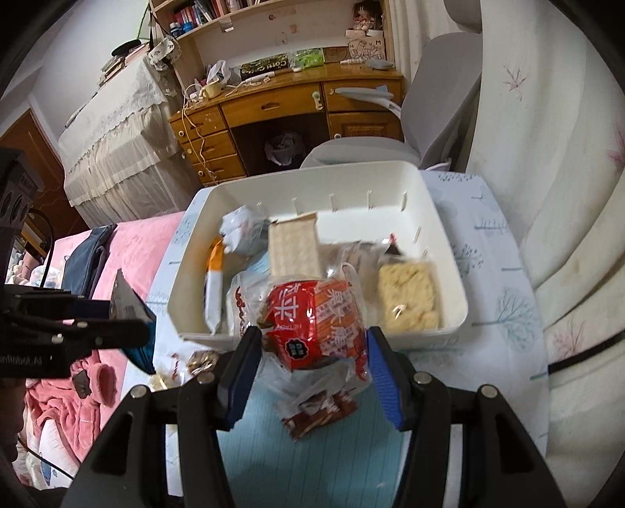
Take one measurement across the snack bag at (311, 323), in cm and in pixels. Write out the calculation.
Physical span: about 4.1 cm
Opposite edges: (309, 280), (315, 368)
Span in pixels = sqrt((315 - 309)^2 + (368 - 280)^2) = 88 px
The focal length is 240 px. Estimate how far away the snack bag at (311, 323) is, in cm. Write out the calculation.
Distance = focal length * physical span / span in pixels = 240 * 4.1 / 88 = 11.2 cm
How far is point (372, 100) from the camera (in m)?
0.761
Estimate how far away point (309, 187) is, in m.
0.355
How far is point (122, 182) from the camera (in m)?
1.153
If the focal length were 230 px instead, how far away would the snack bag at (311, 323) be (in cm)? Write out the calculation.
Distance = focal length * physical span / span in pixels = 230 * 4.1 / 88 = 10.7 cm
